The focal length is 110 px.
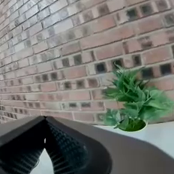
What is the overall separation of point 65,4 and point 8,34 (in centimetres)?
51.4

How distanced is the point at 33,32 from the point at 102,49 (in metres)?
0.421

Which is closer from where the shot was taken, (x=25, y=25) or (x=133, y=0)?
(x=133, y=0)

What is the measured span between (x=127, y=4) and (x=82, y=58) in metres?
0.310

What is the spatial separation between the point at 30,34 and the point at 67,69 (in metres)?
0.329

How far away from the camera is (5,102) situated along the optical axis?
865 mm

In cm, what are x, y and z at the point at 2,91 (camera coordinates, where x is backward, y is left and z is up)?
(-84.1, 74.1, -6.9)

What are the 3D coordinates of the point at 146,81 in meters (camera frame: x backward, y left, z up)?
(-0.485, -0.247, 0.016)

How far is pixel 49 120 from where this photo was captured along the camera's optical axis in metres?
0.101

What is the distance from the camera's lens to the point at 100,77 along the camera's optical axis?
538mm

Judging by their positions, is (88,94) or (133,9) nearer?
(133,9)

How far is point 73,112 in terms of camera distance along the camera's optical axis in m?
0.639

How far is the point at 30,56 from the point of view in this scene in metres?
0.630

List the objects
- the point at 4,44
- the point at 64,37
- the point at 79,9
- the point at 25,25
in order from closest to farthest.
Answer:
the point at 79,9 → the point at 64,37 → the point at 25,25 → the point at 4,44

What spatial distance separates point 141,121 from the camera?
39.2cm

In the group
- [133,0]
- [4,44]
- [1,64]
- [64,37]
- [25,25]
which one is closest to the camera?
[133,0]

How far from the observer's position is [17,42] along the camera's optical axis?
633mm

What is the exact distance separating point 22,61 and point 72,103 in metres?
0.433

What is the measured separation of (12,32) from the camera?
2.047ft

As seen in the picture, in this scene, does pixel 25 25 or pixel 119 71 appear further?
pixel 25 25

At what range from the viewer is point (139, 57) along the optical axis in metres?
0.465

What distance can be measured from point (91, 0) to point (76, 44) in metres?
0.221

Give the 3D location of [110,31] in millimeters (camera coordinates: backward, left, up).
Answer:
(-464, -111, 226)
